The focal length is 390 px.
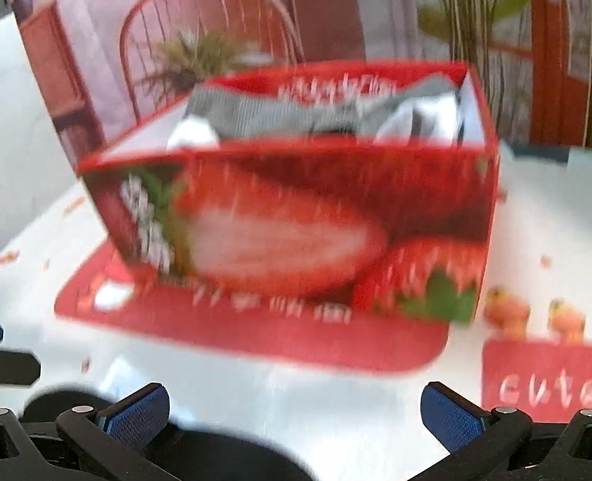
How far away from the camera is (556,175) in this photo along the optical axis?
409 mm

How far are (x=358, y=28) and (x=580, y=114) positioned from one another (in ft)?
1.382

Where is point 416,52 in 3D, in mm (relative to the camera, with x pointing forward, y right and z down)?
(600, 205, -333)

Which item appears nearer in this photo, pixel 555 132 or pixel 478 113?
pixel 478 113

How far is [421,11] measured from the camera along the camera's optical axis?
551 millimetres

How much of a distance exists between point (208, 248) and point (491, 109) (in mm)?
570

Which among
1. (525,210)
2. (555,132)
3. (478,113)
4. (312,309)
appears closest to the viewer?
(478,113)

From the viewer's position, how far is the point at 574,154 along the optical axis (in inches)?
18.12

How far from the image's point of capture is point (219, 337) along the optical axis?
29.1 centimetres

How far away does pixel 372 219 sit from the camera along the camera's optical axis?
23.0cm

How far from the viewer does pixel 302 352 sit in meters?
0.266

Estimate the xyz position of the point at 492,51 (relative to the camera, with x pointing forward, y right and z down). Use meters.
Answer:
(0.544, 0.326, -0.331)

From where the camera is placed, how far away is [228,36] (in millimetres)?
686

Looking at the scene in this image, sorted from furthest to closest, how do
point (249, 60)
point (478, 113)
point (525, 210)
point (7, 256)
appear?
1. point (249, 60)
2. point (7, 256)
3. point (525, 210)
4. point (478, 113)

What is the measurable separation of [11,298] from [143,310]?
9.34 inches

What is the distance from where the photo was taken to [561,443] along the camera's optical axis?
0.059 m

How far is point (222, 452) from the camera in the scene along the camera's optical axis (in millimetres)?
200

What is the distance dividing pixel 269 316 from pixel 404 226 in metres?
0.132

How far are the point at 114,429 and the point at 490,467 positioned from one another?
0.300ft

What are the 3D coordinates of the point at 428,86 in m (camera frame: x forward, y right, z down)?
(0.352, 0.130, -0.157)

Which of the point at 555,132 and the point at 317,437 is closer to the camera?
the point at 317,437

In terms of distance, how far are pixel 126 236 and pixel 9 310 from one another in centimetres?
22.3

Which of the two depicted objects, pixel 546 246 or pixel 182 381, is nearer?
pixel 182 381
